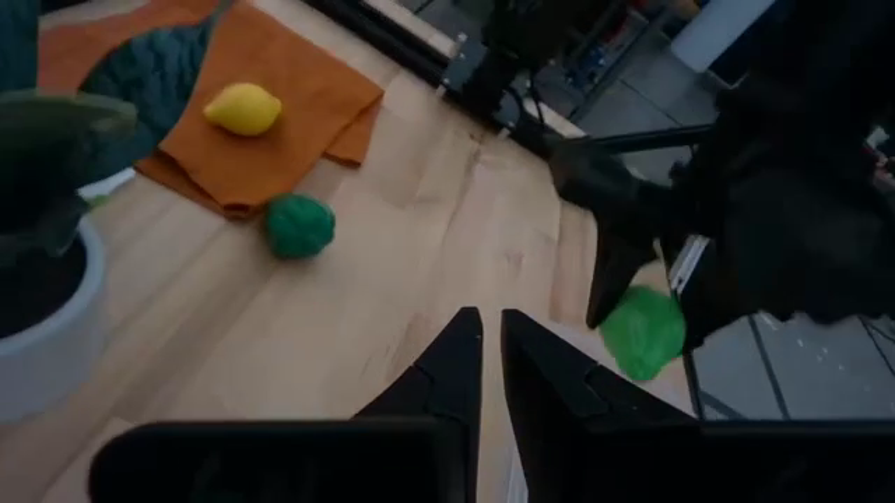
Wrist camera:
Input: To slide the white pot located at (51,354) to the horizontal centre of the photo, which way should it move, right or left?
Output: right
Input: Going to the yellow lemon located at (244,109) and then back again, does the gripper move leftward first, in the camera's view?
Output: yes
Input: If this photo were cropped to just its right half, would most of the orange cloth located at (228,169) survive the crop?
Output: no
